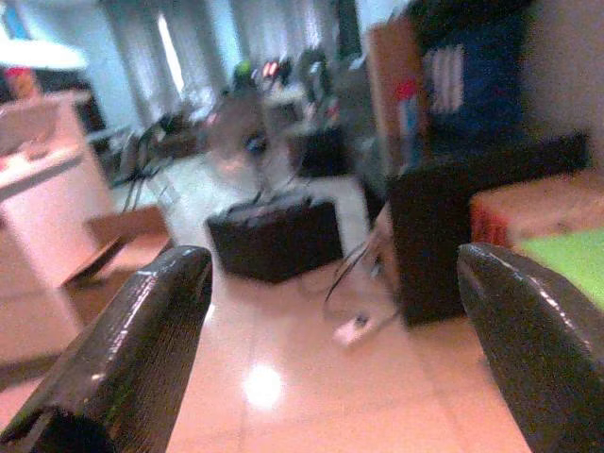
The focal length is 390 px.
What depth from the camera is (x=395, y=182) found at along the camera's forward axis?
983 millimetres

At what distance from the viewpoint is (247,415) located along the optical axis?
3.364 feet

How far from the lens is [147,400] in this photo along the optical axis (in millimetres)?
66

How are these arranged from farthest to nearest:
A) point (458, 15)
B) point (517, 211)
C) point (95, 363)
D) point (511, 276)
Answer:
point (458, 15)
point (517, 211)
point (511, 276)
point (95, 363)

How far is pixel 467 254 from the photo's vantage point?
97 mm

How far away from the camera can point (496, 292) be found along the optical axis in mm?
83

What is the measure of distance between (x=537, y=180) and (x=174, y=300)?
3.719 ft

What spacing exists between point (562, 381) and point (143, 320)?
0.072 metres

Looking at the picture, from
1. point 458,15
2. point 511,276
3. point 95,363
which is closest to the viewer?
point 95,363

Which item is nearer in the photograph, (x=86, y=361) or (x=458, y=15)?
(x=86, y=361)

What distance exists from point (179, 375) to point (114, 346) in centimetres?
2.2

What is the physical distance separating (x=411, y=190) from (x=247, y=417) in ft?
2.434

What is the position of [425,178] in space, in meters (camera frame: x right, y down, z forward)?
(0.305, -0.125, 0.983)

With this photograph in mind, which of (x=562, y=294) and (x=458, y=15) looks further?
(x=458, y=15)

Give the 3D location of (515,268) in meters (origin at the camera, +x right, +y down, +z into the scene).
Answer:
(0.044, 0.009, 0.081)

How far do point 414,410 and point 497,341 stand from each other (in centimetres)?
99.6

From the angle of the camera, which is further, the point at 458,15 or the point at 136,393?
the point at 458,15

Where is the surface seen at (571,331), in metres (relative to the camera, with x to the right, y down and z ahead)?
(0.043, 0.017, 0.062)

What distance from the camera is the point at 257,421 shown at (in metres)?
1.002

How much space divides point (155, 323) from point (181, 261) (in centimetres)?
1.9

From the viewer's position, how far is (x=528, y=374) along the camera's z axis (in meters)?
0.072

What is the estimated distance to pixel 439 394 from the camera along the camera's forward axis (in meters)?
0.975

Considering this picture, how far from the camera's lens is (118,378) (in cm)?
5.9
